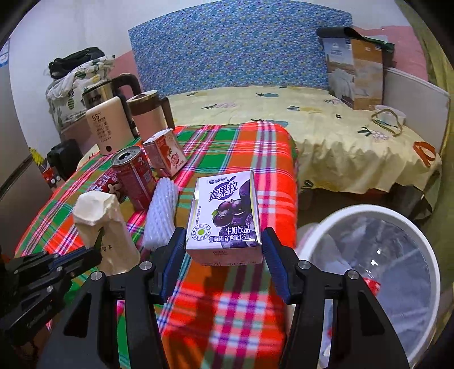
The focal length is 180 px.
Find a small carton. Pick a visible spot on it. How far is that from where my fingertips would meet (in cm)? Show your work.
Where the fingertips would meet: pixel (223, 237), depth ≈ 12.9 cm
Small carton: pixel (223, 226), depth ≈ 11.5 cm
Ahead = object depth − fingertip depth = 11.5 − 12.9 = -1.4 cm
Right of the fingertips ≈ 0.0 cm
Down from the fingertips ≈ -1.2 cm
Straight-line distance = √(ahead² + right² + down²) = √((-1.4)² + 0.0² + (-1.2)²) = 1.8 cm
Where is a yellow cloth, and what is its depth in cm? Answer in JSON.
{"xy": [338, 158], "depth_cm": 48.6}
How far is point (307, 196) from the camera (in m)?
0.616
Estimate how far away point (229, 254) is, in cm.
11.0
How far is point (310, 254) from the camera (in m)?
0.156
